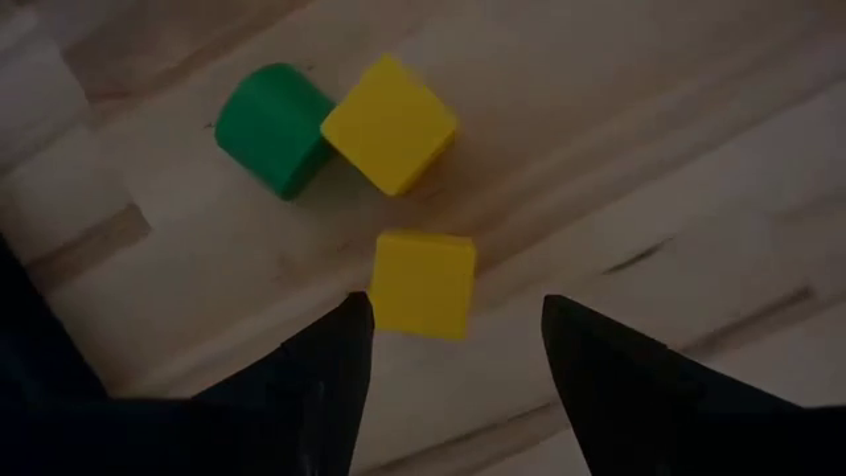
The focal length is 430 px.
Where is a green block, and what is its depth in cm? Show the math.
Location: (271, 127)
Edges: (244, 167), (315, 86)
Size in pixels = √((315 − 244)² + (167 − 86)²) = 108 px
Actual size ≈ 3.3 cm
Depth = focal length × actual size / size in pixels = 430 × 3.3 / 108 = 13.1 cm
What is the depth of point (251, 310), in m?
0.15
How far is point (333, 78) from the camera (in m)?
0.14
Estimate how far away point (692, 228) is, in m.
0.14
